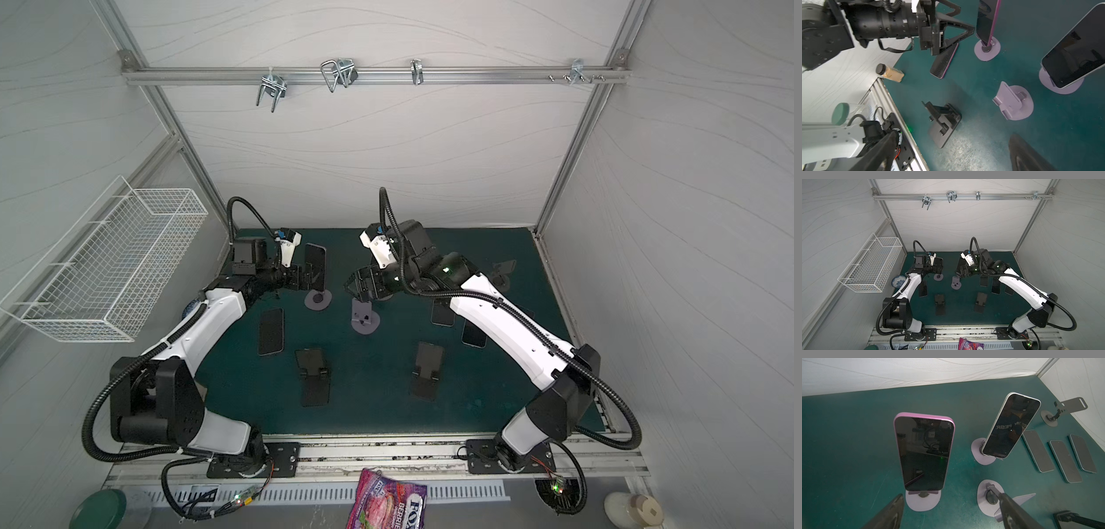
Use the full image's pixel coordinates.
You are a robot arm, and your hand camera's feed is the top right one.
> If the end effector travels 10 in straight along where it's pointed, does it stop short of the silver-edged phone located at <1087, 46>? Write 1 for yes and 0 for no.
0
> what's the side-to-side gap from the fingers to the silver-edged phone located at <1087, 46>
222 mm right, more or less.
